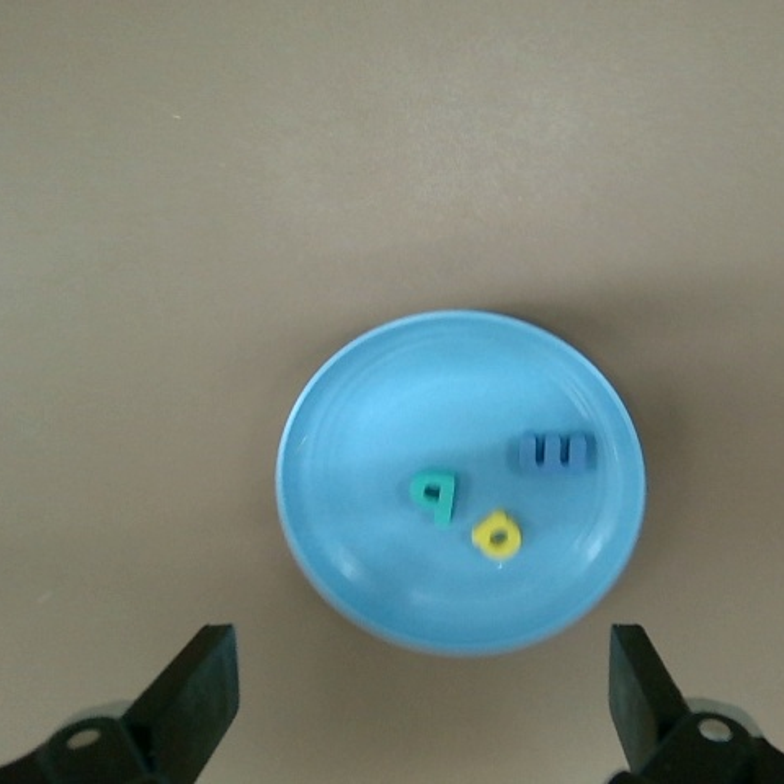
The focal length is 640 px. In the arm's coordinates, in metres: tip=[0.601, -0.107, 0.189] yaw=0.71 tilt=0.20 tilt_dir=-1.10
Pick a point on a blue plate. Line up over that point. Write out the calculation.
Blue plate: pixel (477, 399)
Going straight down, the gripper lands at: (463, 413)
Error right in the picture ≈ 0.009 m
Error up in the picture ≈ 0.008 m
Picture right, in the arm's axes = (cos(yaw), sin(yaw)) = (cos(0.71), sin(0.71)) = (0.758, 0.652)
Picture up, in the arm's axes = (-sin(yaw), cos(yaw)) = (-0.652, 0.758)
Move = error right × picture right + error up × picture up = 0.009 × (0.758, 0.652) + 0.008 × (-0.652, 0.758) = (0.002, 0.012) m
New position = tip + move = (0.601, -0.107) + (0.002, 0.012) = (0.603, -0.095) m
Distance to move = √(0.002² + 0.012²) = 0.012 m
Lined up before the move (within 0.02 m)? 0.012 < 0.02, so yes
